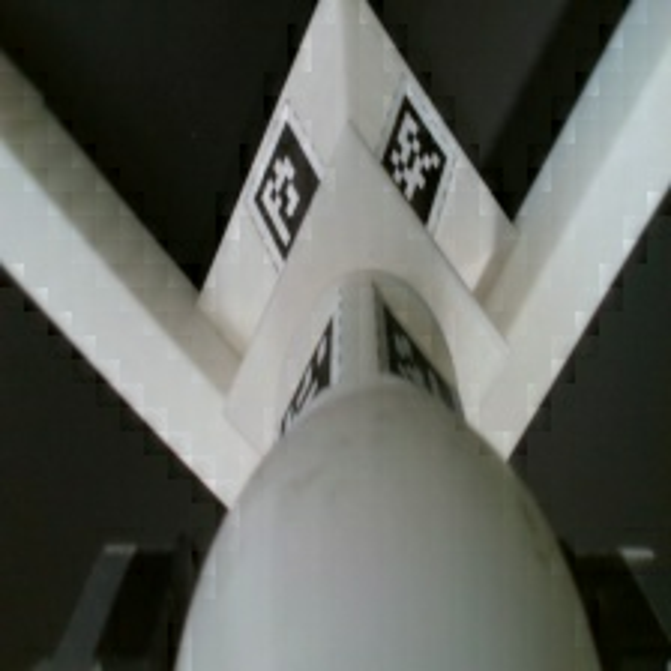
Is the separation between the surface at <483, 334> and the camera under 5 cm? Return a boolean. false
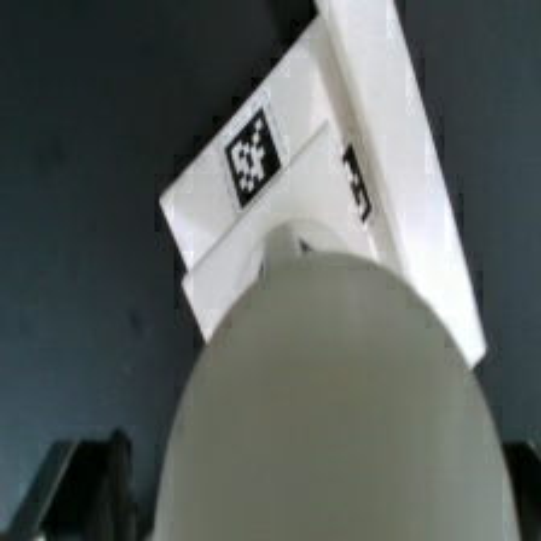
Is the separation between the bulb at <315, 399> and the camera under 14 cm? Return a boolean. true
